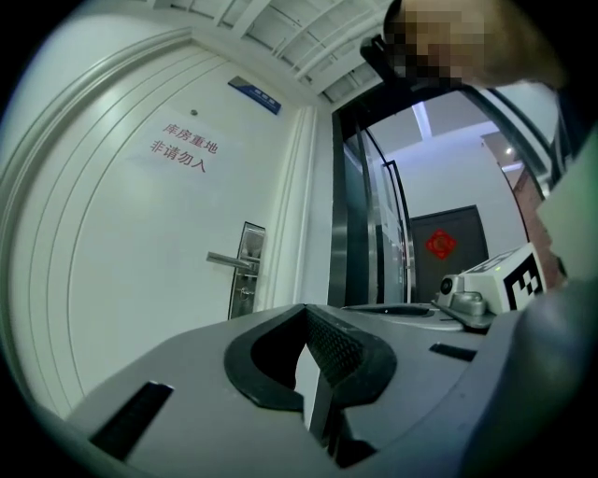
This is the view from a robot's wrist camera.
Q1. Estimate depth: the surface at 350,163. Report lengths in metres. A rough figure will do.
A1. Roughly 0.80 m from the viewpoint.

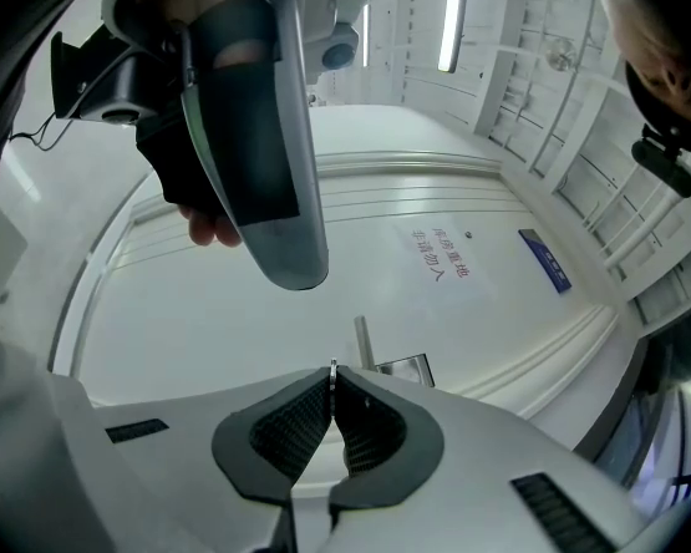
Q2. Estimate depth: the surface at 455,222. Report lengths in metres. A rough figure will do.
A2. Roughly 0.59 m from the viewpoint.

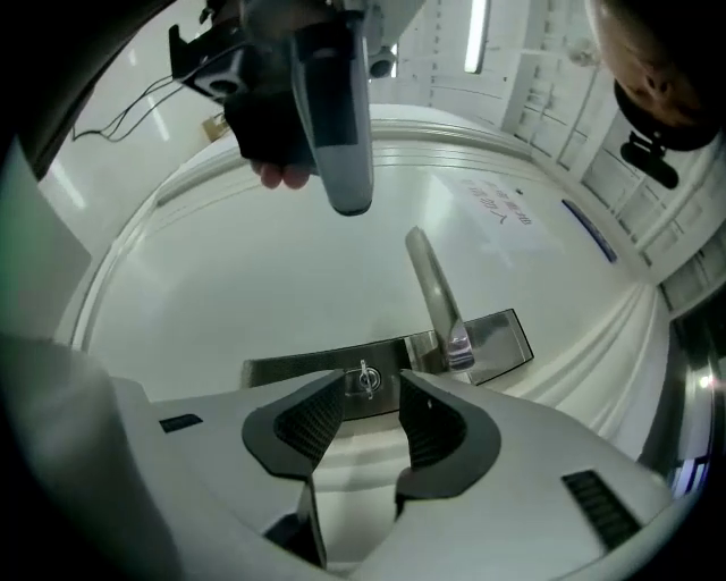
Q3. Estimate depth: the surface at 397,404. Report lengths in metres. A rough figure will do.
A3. Roughly 0.13 m from the viewpoint.

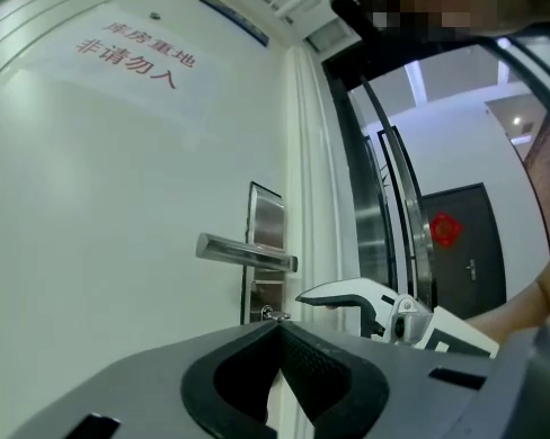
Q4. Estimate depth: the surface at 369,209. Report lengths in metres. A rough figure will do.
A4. Roughly 0.50 m from the viewpoint.

